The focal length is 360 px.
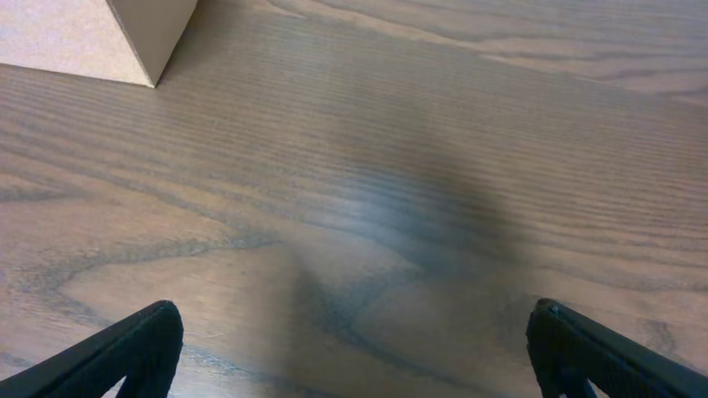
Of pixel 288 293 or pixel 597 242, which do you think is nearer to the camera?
pixel 288 293

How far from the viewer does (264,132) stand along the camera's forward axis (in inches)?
8.75

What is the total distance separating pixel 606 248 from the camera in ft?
0.69

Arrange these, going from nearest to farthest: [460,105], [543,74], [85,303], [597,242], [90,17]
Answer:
1. [85,303]
2. [90,17]
3. [597,242]
4. [460,105]
5. [543,74]

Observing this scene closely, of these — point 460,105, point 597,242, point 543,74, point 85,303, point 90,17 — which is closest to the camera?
point 85,303

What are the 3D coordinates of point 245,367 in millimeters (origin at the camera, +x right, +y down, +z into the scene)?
(-48, 77, 162)

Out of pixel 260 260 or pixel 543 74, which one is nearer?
pixel 260 260

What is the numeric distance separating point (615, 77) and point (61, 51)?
388 mm

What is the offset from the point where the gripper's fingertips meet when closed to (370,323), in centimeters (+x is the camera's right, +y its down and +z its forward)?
(1.0, 2.7, 8.2)

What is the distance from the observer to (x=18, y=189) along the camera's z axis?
18.9 centimetres

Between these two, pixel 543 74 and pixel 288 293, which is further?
pixel 543 74

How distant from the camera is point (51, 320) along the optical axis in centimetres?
16.3

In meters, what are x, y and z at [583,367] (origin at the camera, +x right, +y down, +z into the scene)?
(0.046, 0.033, 0.070)

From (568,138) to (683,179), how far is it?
0.08 meters

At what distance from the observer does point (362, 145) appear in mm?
225

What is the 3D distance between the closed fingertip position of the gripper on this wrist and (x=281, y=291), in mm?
92

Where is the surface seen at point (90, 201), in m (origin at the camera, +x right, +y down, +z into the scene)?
(-0.139, 0.002, 0.190)

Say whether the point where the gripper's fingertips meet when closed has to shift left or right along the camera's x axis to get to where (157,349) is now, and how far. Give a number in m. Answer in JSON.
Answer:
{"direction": "left", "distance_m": 0.047}

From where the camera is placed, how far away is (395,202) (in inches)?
8.21

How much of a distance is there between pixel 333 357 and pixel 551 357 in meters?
0.11

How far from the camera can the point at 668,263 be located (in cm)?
20.8

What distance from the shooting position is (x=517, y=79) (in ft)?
0.88

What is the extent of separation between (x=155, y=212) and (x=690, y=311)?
11.68 inches

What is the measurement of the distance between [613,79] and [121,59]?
1.150ft

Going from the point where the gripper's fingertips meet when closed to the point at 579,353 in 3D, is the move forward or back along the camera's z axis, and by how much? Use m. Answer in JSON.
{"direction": "back", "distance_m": 0.024}

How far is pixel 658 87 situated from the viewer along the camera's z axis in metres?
0.28

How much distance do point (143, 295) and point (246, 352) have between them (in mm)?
57
